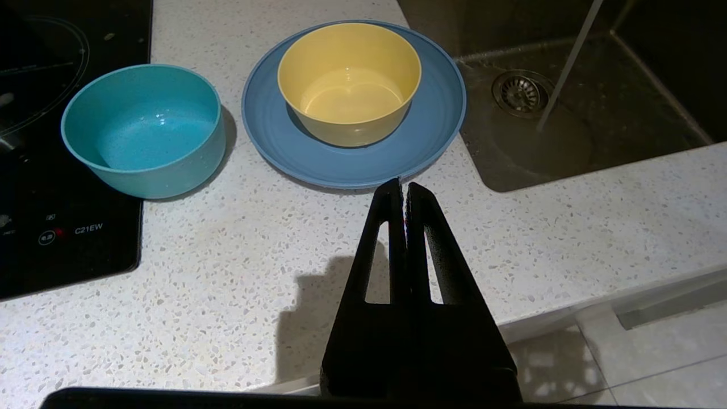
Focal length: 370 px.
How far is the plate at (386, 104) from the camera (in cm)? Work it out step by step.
Real span ≈ 20.1 cm
Opposite edges: (242, 104), (465, 104)
Span in pixels = 465 - 242 = 223 px
Distance = focal length * real span / span in pixels = 370 * 20.1 / 223 = 33.3 cm
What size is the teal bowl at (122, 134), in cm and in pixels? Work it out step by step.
Real span ≈ 11.7 cm
Opposite edges: (64, 142), (223, 122)
Span in pixels = sqrt((223 - 64)^2 + (142 - 122)^2) = 160 px
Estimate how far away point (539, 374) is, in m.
0.931
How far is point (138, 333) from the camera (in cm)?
26.9
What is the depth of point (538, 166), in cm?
57.6
